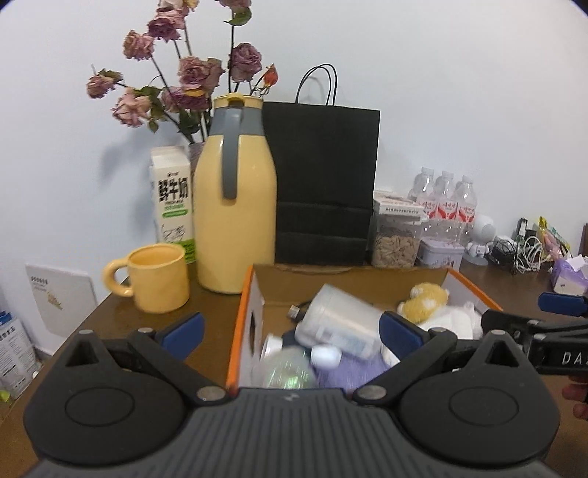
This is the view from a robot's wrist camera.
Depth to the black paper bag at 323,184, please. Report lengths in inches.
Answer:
Somewhere near 20.7 in.
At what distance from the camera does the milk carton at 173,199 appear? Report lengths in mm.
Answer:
475 mm from the camera.
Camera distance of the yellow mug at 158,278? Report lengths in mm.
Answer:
The depth is 347 mm.
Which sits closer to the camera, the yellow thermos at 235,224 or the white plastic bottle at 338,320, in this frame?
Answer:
The white plastic bottle is closer.
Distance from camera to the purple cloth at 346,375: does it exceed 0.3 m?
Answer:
No
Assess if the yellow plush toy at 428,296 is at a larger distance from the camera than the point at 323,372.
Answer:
Yes
